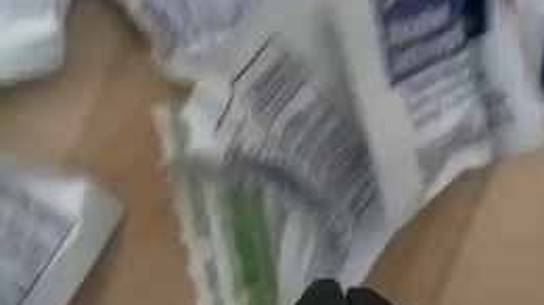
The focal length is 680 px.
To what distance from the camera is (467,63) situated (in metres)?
0.124

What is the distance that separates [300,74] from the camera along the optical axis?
0.113m

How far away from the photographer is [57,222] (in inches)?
4.38

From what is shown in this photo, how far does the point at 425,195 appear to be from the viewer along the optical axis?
12.5 centimetres

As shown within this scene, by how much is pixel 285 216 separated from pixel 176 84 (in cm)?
2.9

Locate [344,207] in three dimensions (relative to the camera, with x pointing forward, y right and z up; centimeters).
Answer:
(11.8, 1.3, -1.0)

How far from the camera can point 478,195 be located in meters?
0.134

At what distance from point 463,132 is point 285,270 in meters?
0.042

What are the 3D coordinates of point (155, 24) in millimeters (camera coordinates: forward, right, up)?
(108, -18, 20)

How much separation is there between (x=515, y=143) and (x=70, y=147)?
8.4cm

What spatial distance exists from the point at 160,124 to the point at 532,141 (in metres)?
0.074

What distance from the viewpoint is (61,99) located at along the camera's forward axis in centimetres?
11.1

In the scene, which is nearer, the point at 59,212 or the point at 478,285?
the point at 59,212

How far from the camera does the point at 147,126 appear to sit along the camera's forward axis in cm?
11.5

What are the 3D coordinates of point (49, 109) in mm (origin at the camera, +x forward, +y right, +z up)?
(111, -36, 7)

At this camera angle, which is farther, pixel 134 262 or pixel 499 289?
pixel 499 289

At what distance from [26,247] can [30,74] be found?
2.8cm

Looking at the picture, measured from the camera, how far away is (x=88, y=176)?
11.3 cm

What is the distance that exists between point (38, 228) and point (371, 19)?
0.212 feet

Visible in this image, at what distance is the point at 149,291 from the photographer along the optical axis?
11.7cm

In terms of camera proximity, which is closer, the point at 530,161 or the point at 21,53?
the point at 21,53
